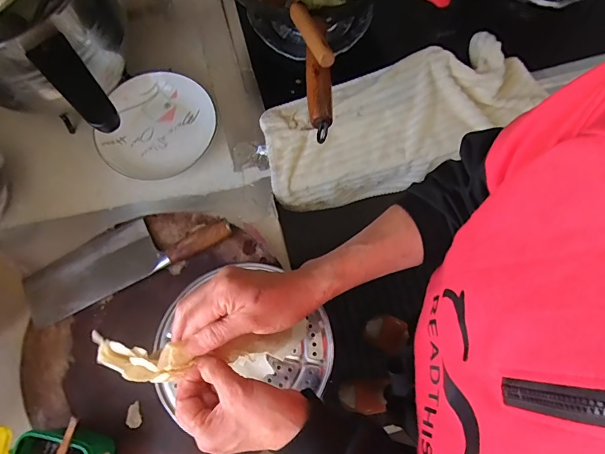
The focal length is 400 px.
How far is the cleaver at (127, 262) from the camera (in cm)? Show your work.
Edge pixels: (30, 314), (223, 219)
Actual size ~ 31.7 cm
Size in the image = sqrt((223 - 30)**2 + (314 - 219)**2) = 215 px
Depth = focal length * actual size / size in the image = 400 * 31.7 / 215 = 59.0 cm
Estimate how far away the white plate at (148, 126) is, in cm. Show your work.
Edge pixels: (94, 131), (215, 131)
Actual size ~ 20.6 cm
Size in the image = 215 - 94 = 121 px
Depth = focal length * actual size / size in the image = 400 * 20.6 / 121 = 68.1 cm
